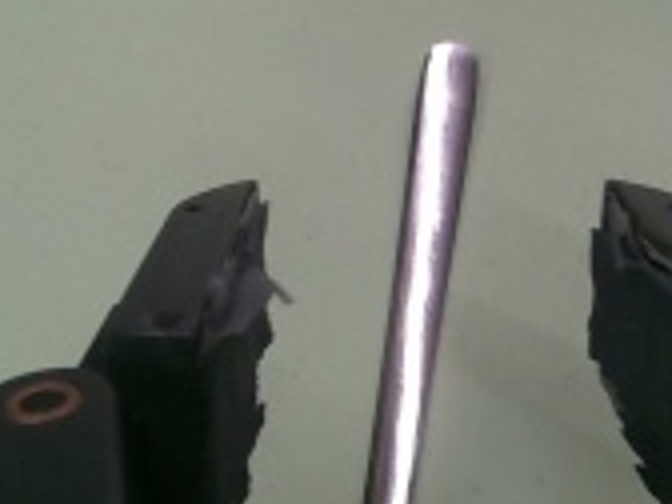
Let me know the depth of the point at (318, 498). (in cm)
Looks like 13.8 centimeters.
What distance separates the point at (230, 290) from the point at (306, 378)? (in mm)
roughly 64 millimeters
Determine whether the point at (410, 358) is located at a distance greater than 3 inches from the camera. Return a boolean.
True
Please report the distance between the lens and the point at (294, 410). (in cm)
About 14.4 centimeters from the camera.
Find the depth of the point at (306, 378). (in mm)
Approximately 145 millimeters.
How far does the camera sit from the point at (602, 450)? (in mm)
Roughly 131 millimeters.
